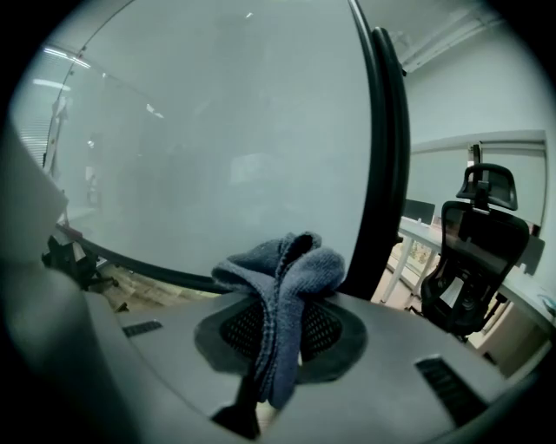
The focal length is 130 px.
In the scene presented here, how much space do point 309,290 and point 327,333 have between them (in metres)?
0.03

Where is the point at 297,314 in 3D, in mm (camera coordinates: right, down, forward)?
(9, 58, 72)

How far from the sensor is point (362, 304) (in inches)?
2.49

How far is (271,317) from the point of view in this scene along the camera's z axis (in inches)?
2.73

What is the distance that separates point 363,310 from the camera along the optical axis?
5.8 centimetres

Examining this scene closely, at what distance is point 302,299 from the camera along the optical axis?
0.08 metres

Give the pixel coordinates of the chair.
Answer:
(473, 252)

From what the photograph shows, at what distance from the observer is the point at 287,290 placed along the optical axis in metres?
0.07

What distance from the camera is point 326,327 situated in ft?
0.20

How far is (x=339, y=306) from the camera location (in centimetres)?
6.6

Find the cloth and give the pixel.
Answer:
(282, 282)

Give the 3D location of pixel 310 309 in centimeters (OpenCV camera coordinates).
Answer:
(1.8, 5.6, 7.5)

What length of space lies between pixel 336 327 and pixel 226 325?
56 mm

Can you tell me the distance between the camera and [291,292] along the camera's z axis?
74 millimetres
